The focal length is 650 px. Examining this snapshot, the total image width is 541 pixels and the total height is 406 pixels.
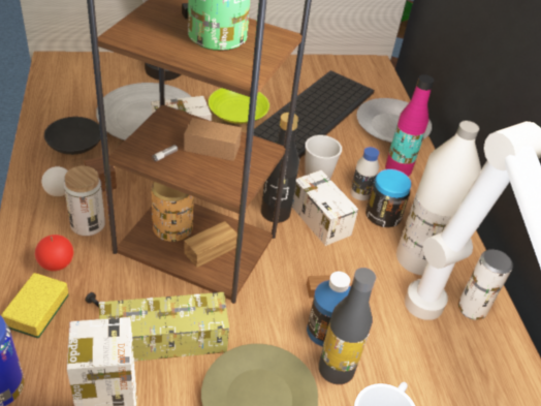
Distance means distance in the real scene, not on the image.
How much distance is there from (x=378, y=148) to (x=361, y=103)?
0.168 m

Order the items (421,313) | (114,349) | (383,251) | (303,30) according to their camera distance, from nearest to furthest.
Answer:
(114,349)
(303,30)
(421,313)
(383,251)

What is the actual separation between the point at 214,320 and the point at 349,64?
0.952 metres

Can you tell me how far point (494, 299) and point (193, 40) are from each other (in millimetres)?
656

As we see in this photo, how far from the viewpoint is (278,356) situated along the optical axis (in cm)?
103.6

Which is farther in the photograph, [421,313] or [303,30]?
[421,313]

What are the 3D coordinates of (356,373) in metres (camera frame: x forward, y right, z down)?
(1.045, 0.138, 0.273)

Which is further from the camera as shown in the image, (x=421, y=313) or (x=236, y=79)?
(x=421, y=313)

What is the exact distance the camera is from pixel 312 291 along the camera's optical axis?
113.4 cm

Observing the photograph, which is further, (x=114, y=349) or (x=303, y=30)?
(x=303, y=30)

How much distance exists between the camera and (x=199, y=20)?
0.864 meters

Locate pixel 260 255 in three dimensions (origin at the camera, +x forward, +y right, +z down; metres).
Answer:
(1.199, -0.018, 0.097)

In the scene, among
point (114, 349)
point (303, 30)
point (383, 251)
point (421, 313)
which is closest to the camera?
point (114, 349)

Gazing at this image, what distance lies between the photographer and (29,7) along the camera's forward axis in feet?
5.076

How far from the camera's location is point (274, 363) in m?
1.032

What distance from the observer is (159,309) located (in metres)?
1.013

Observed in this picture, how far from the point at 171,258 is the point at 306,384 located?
1.103 feet

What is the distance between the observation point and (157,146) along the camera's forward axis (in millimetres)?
1063

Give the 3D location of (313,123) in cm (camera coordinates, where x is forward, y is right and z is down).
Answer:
(149.4, 9.8, -18.2)

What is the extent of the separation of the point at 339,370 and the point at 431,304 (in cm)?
22.4

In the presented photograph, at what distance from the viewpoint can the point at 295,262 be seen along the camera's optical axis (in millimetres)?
1203

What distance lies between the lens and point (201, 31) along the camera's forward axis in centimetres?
87.3

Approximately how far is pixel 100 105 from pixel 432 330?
2.166ft
